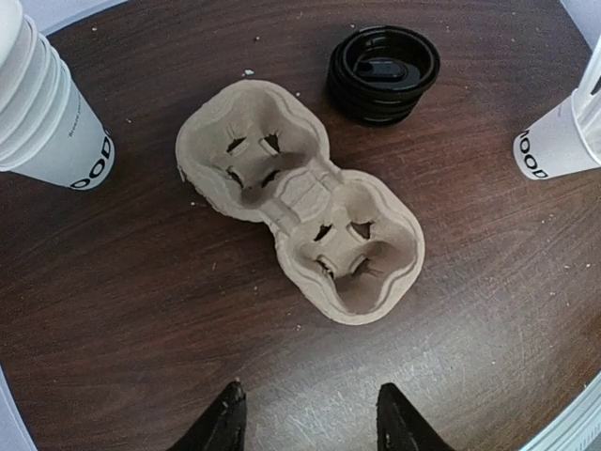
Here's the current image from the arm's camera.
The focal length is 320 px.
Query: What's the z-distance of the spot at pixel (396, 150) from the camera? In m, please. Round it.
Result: 0.30
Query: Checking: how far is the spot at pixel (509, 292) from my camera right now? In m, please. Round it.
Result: 0.30
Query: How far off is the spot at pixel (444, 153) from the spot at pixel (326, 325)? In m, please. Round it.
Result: 0.21
